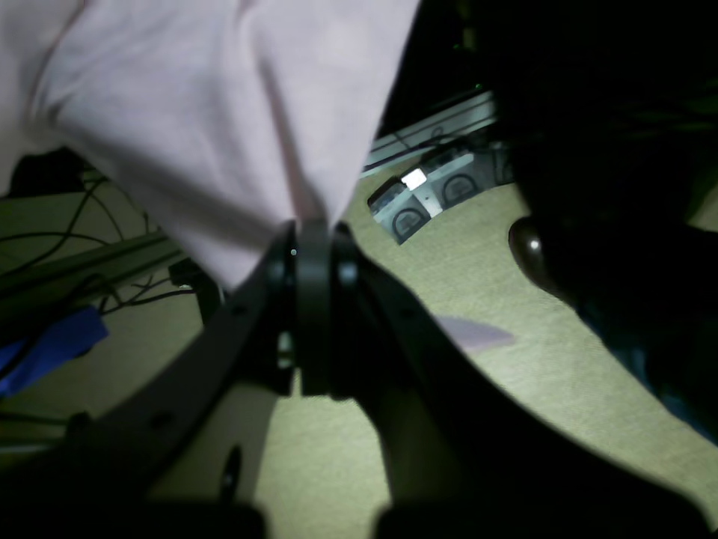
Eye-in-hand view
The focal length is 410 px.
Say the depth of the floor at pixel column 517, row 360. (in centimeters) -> 101.8 centimeters
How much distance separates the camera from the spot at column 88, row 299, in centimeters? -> 43.3 centimeters
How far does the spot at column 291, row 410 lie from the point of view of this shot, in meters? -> 1.075 meters
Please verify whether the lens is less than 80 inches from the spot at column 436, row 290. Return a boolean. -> true
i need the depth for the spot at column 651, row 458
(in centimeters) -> 106.4 centimeters
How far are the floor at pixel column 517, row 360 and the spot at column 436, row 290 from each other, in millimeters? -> 261 millimeters
